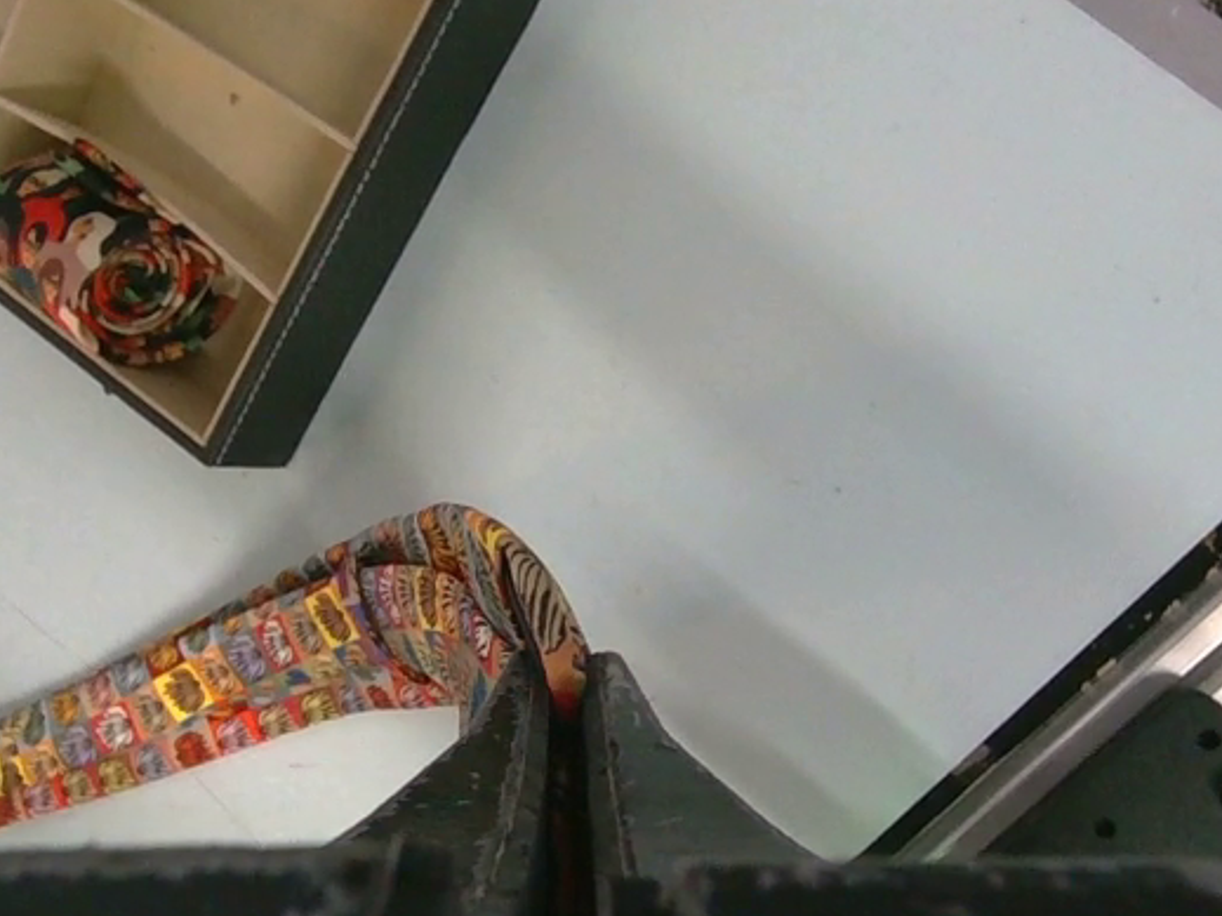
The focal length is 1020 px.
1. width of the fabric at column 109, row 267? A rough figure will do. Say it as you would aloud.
Five centimetres.
